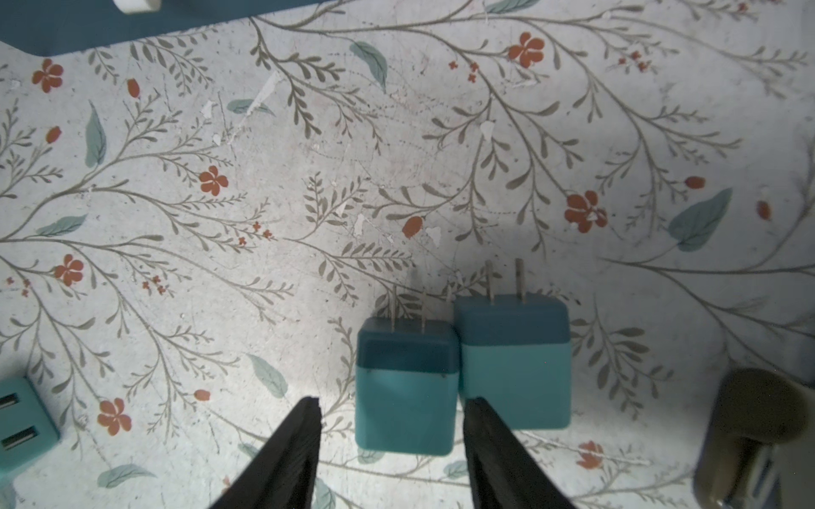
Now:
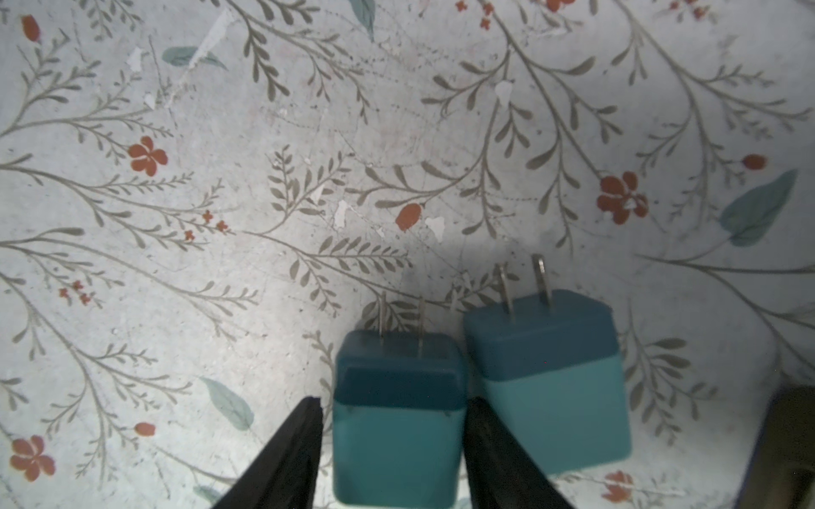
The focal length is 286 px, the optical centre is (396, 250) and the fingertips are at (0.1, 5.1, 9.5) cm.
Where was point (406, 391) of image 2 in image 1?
[411, 358]
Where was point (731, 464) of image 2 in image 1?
[689, 438]
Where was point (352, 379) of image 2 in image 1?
[370, 349]
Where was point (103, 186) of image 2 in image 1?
[179, 203]
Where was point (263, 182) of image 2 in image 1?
[300, 200]
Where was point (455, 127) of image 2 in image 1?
[449, 157]
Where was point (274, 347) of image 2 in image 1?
[305, 330]
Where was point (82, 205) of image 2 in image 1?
[163, 218]
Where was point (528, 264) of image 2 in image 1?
[509, 265]
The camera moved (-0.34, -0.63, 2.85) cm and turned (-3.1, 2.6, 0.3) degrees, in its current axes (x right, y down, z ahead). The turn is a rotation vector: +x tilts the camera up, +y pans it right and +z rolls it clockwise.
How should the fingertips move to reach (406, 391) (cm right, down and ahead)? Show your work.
Same point in image 1: (411, 358)
Lens distortion: small
Without the rotation = (411, 358) rotated by (3.1, -2.6, -0.3) degrees = (398, 340)
Parallax in y = 340 - 391 = -51 px
Pixels from centre = 340 - 250 = 90 px
Depth = (focal length · move down - pixels from centre · move ahead) / parallax = (286 · (-0.63) - 90 · 2.85) / (-51) = (-180.18 - 256.5) / (-51) = -436.68 / (-51) = 8.6 cm
Right of the camera ≈ 0.3 cm
Down from the camera ≈ 3.9 cm
From the fingertips = (right, down, depth) - fingertips = (0.3, 3.9, 8.6) - (0.1, 5.1, 9.5) = (0.2, -1.2, -0.9) cm
Would closing now pinch that exact spot? maybe
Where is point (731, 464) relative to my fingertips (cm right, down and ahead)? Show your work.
Same point in image 1: (689, 438)
Lens distortion: small
Without the rotation = (689, 438) rotated by (3.1, -2.6, -0.3) degrees = (656, 408)
Parallax in x = 656 - 731 = -75 px
Pixels from centre = 656 - 396 = 260 px
Depth = (focal length · move right - pixels from centre · move ahead) / parallax = (286 · (-0.34) - 260 · 2.85) / (-75) = (-97.24 - 741) / (-75) = -838.24 / (-75) = 11.2 cm
Right of the camera ≈ 13.1 cm
Down from the camera ≈ 7.8 cm
From the fingertips = (right, down, depth) - fingertips = (13.1, 7.8, 11.2) - (0.1, 5.1, 9.5) = (13.0, 2.7, 1.7) cm
Would closing now pinch that exact spot? no
